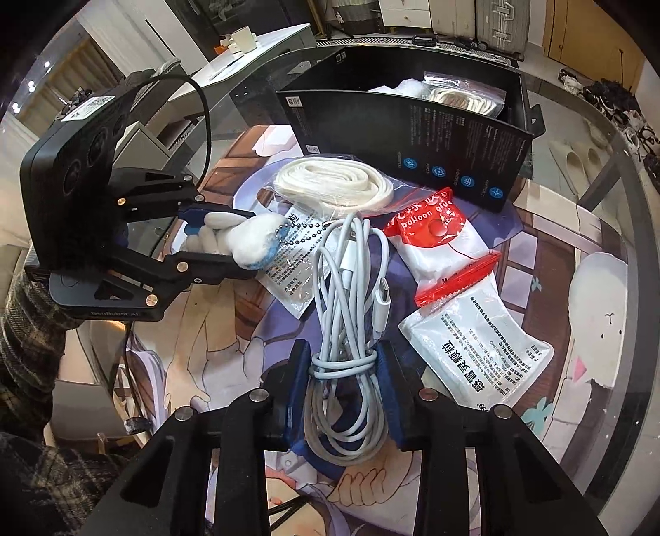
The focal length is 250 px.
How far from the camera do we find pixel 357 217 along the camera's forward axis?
11.2 cm

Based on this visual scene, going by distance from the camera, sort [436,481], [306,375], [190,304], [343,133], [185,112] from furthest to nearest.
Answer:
1. [185,112]
2. [190,304]
3. [343,133]
4. [306,375]
5. [436,481]

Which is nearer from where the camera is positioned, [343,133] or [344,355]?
[344,355]

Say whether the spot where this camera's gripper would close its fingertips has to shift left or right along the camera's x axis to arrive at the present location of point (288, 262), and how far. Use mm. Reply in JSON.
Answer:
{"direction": "left", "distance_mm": 39}

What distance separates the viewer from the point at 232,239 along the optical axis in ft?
0.459

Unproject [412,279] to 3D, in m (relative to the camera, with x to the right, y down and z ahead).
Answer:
(0.045, -0.003, 0.159)

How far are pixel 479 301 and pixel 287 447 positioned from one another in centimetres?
12.2

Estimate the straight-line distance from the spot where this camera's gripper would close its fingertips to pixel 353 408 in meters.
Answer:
0.042

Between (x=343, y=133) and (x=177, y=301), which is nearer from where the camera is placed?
(x=343, y=133)

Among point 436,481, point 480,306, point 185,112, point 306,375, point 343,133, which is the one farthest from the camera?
point 185,112

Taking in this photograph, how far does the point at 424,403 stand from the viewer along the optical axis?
2.93 inches

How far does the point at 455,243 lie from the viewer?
5.32 inches

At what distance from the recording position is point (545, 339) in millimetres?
125

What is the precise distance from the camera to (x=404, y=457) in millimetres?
126

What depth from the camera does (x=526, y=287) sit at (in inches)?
5.43

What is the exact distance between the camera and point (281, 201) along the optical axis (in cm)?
20.3

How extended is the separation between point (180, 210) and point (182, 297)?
0.295 feet

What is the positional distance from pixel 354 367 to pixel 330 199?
0.106 metres

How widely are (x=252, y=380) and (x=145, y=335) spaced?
14.5 centimetres

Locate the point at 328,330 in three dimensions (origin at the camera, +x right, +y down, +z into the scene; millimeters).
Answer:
(-6, 19, 108)

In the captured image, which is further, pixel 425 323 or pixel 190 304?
pixel 190 304

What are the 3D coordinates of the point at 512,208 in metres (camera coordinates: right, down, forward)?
(0.131, -0.059, 0.156)

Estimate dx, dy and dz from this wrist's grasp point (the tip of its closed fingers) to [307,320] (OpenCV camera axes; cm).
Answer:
(-2.4, -1.3, 3.7)

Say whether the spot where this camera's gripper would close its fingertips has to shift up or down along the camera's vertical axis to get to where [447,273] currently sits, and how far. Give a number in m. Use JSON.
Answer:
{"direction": "up", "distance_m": 0.043}

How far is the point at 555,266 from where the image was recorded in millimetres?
135

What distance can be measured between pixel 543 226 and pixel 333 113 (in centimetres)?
17.7
